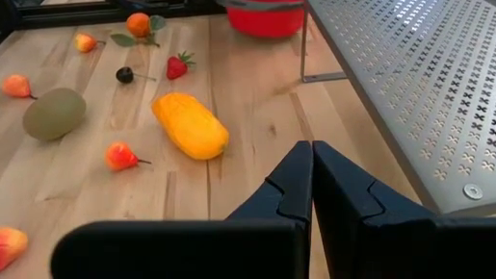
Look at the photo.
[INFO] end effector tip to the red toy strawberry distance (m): 0.412
